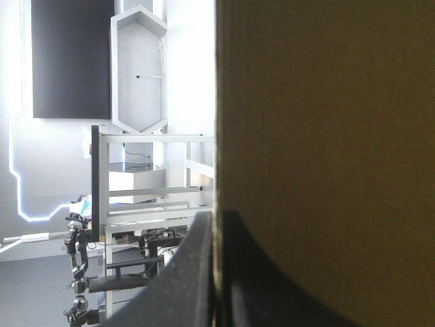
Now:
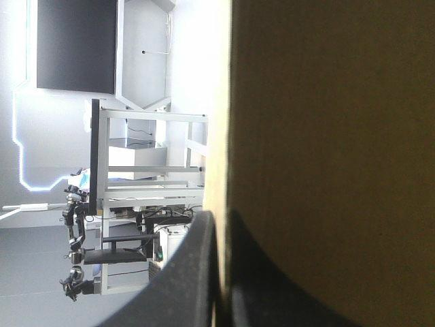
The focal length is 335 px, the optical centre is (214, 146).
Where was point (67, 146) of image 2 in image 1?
[65, 173]
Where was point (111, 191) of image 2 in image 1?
[113, 216]
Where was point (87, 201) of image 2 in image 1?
[89, 228]
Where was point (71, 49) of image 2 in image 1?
[66, 78]
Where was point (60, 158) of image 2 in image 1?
[59, 186]
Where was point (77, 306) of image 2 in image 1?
out of view
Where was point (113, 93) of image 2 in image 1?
[109, 119]
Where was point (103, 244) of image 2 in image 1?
[107, 270]
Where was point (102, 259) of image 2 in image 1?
[107, 286]
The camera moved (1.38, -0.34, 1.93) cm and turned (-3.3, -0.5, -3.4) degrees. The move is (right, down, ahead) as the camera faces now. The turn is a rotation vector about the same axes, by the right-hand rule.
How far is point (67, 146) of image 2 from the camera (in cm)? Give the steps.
In image 1: (65, 173)
Lens distortion: small
Without the rotation = (65, 173) rotated by (3.3, 0.5, 3.4) degrees = (68, 145)
Parallax in x = 68 - 67 = 1 px, too small to triangulate
Depth by eye ≈ 485.9 cm
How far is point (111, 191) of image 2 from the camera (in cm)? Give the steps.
In image 1: (113, 216)
Lens distortion: small
Without the rotation = (113, 216) rotated by (3.3, 0.5, 3.4) degrees = (114, 190)
Parallax in x = 114 - 111 = 3 px, too small to triangulate
Depth by eye ≈ 245.1 cm
